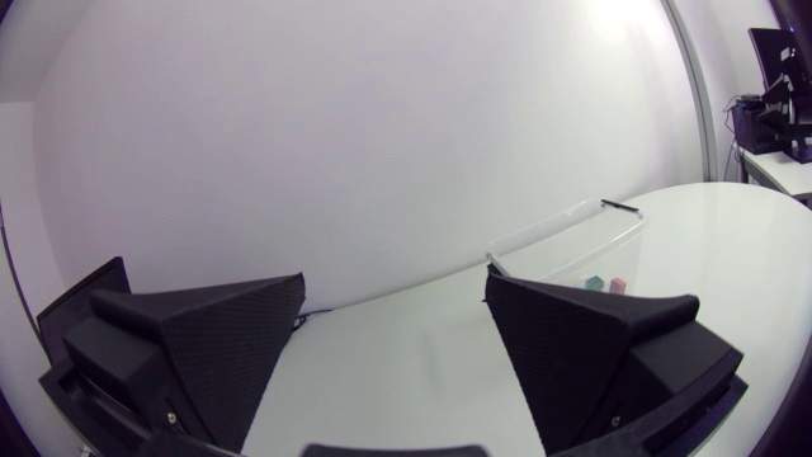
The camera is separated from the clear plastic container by 0.513 m.
